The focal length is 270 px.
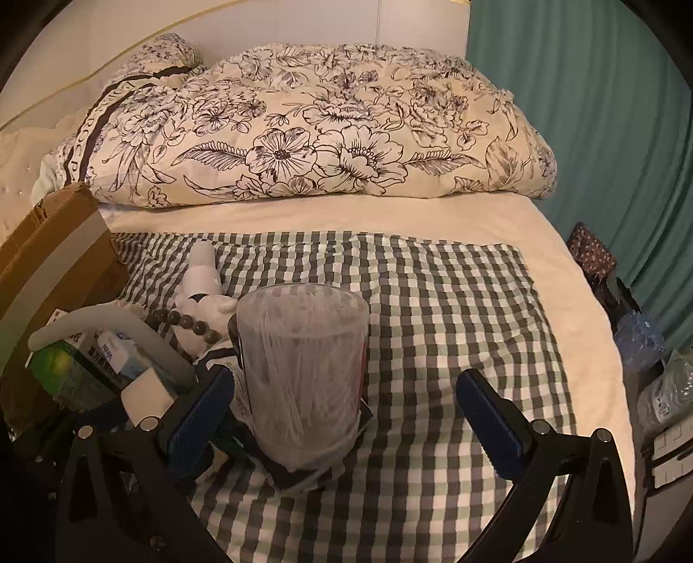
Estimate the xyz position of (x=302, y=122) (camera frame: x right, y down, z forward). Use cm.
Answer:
(-6.5, -25.2, 33.9)

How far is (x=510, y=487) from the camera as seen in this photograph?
0.13 m

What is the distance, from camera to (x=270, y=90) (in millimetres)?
362

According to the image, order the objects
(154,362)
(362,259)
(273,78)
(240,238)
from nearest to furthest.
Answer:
(154,362)
(362,259)
(240,238)
(273,78)

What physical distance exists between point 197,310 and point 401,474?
201 millimetres

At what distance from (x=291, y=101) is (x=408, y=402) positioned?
44.2 cm

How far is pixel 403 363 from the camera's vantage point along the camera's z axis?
205mm

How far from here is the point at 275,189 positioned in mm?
367

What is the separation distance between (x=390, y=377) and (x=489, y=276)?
0.16 metres

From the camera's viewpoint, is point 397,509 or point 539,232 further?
point 539,232

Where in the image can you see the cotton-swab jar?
[303, 373]

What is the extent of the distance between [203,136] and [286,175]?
0.16 m

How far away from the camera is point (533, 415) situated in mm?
159

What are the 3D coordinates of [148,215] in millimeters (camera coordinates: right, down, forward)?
(-365, -139, 380)

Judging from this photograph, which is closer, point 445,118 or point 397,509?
point 397,509

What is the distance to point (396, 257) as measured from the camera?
276mm

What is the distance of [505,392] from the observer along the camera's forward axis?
17.4cm

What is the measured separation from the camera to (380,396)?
189 millimetres
